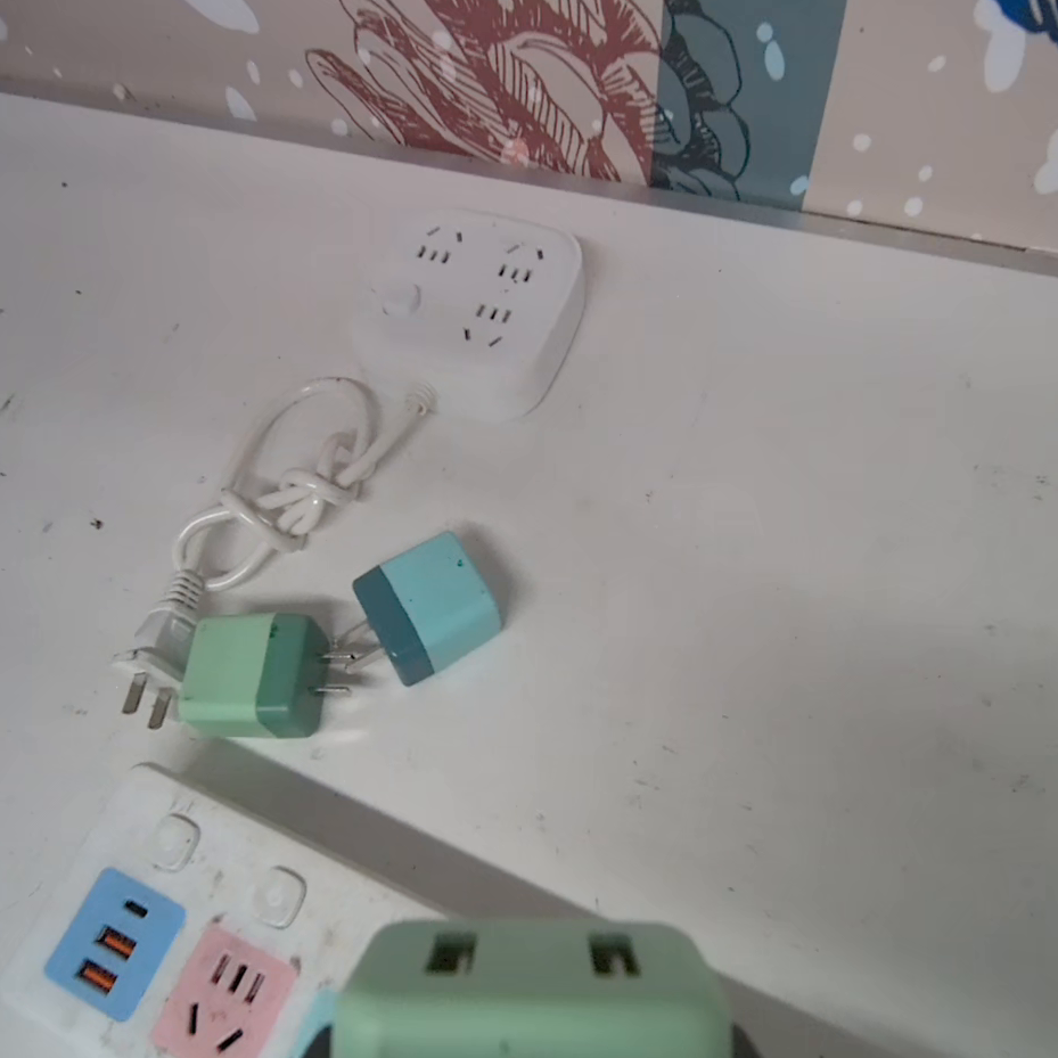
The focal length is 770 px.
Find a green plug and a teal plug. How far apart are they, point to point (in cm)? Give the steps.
Green plug: at (251, 690), depth ≈ 27.8 cm
Teal plug: at (425, 596), depth ≈ 28.9 cm
Difference across the image ≈ 7.0 cm
Depth difference = 28.9 - 27.8 = 1.1 cm
Total distance = √(difference across the image² + depth difference²) = √(7.0² + 1.1²) = 7.1 cm
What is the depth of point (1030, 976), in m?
0.24
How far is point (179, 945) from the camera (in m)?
0.24
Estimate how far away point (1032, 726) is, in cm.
27.6
